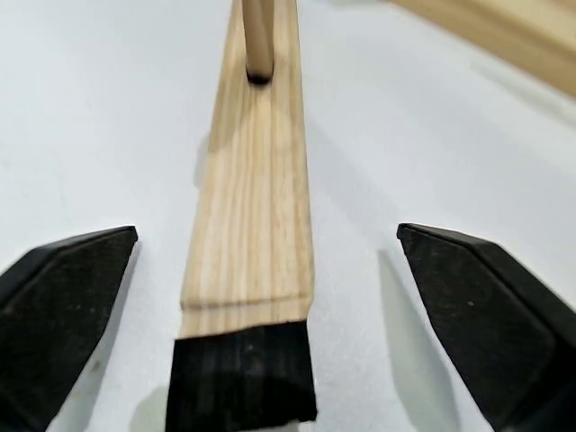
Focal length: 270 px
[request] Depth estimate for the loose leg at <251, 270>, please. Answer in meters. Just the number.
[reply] 0.070
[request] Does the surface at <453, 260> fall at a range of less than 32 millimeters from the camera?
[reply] no
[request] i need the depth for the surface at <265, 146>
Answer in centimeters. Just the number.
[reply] 9.6
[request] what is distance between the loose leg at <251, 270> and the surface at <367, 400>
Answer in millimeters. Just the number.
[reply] 57
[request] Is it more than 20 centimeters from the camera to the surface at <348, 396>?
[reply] no
